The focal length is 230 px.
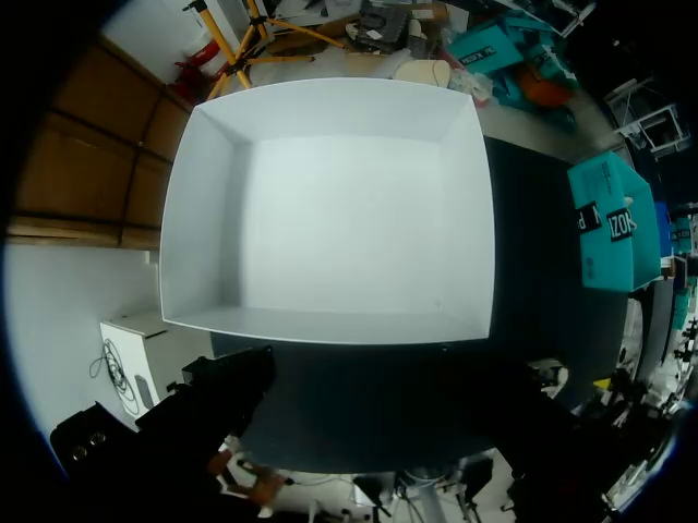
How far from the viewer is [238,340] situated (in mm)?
343

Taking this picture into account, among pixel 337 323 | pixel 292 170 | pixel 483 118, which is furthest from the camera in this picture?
pixel 483 118

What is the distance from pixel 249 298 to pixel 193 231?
13.9 centimetres

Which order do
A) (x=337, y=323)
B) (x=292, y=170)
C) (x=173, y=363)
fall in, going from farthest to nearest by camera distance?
(x=173, y=363) → (x=292, y=170) → (x=337, y=323)

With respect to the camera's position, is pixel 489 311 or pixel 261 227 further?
pixel 261 227

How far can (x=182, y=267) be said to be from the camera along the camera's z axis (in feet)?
0.80

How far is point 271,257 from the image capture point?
1.122ft

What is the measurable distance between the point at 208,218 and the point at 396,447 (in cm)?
53.0

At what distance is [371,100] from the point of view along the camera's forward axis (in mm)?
241

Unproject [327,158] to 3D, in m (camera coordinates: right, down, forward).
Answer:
(-0.045, -0.177, 0.340)

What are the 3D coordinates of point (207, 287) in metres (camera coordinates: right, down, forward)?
(-0.230, 0.029, 0.305)

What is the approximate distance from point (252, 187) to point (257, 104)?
145mm

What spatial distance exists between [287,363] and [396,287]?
215 mm

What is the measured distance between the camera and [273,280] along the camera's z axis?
0.34 m

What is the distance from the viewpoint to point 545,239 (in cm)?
34.2

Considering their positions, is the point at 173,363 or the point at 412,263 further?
the point at 173,363

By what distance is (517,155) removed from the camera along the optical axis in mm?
342

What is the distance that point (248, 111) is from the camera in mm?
248

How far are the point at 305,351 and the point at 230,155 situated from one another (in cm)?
36.4

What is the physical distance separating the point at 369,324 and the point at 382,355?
99mm

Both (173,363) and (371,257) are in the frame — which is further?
(173,363)

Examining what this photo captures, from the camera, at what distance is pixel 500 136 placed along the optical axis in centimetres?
103.6

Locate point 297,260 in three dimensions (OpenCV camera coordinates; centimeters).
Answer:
(-8.9, -1.1, 34.2)
